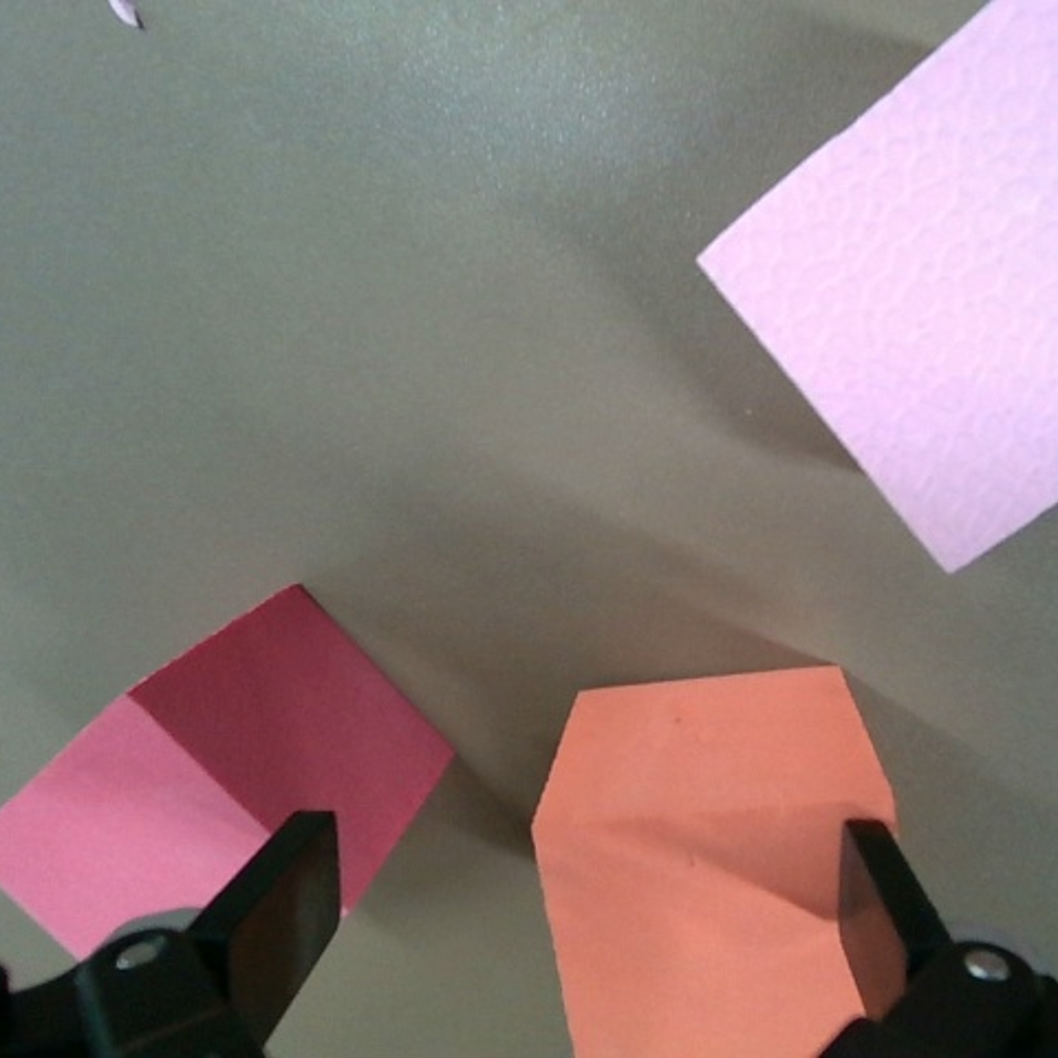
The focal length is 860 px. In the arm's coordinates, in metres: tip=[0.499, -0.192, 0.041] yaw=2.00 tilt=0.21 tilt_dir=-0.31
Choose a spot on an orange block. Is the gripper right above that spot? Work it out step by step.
Orange block: pixel (697, 799)
Spot straight below the gripper: (590, 861)
Offset right in the picture ~ 0.021 m
Offset up in the picture ~ 0.018 m
Picture right, in the arm's axes = (cos(yaw), sin(yaw)) = (cos(2.00), sin(2.00)) = (-0.416, 0.909)
Picture up, in the arm's axes = (-sin(yaw), cos(yaw)) = (-0.909, -0.416)
Move = offset right * picture right + offset up * picture up = 0.021 * (-0.416, 0.909) + 0.018 * (-0.909, -0.416) = (-0.025, 0.012) m
Goal = tip + move = (0.499, -0.192) + (-0.025, 0.012) = (0.474, -0.180) m
Distance to move = sqrt((-0.025)**2 + 0.012**2) = 0.028 m
Lined up (within 0.02 m)? 0.028 >= 0.02, so no
